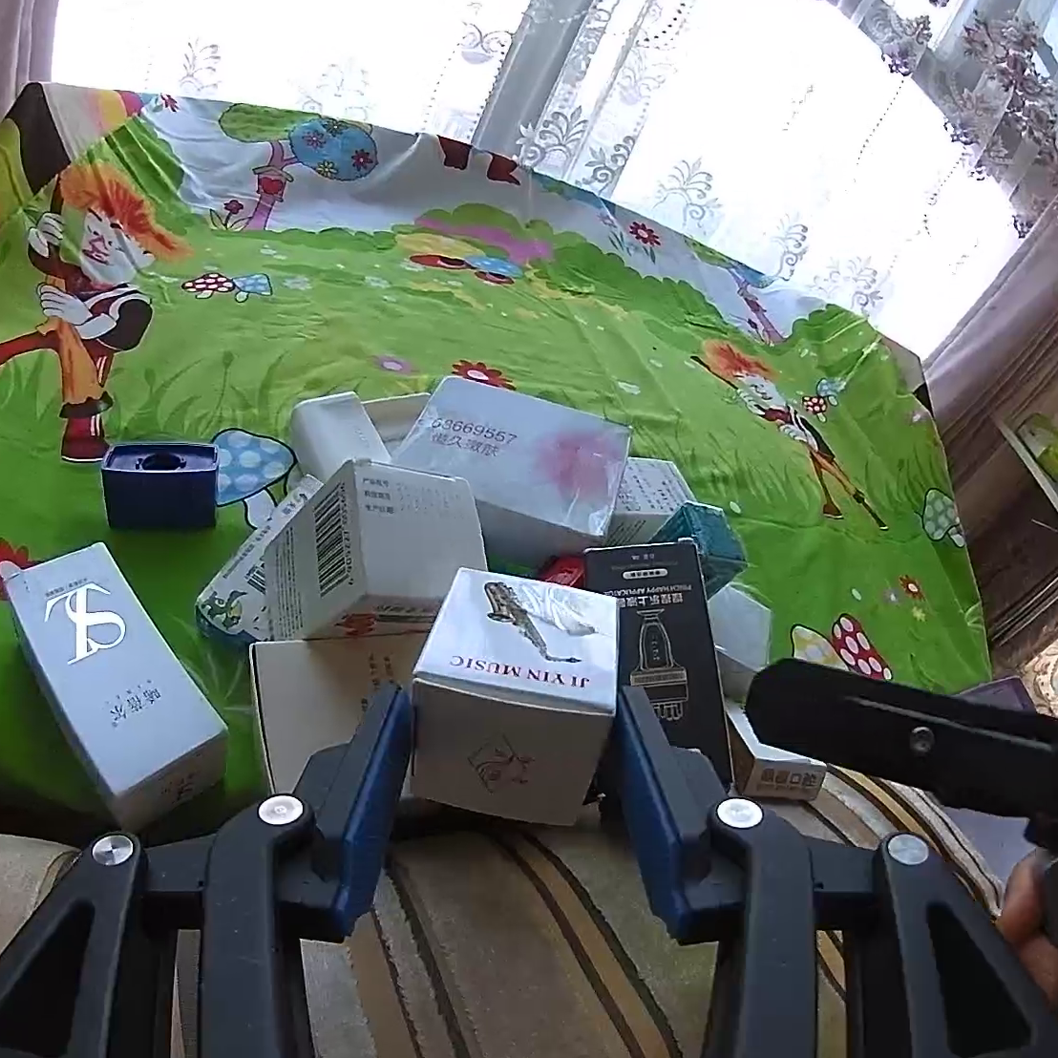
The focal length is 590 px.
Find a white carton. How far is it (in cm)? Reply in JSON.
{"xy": [514, 692], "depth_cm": 10.8}
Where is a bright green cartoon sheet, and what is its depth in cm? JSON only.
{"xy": [132, 265], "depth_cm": 31.3}
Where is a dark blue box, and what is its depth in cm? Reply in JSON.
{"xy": [158, 485], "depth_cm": 19.9}
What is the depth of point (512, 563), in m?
0.228
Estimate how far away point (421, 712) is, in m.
0.112
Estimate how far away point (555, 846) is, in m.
0.160
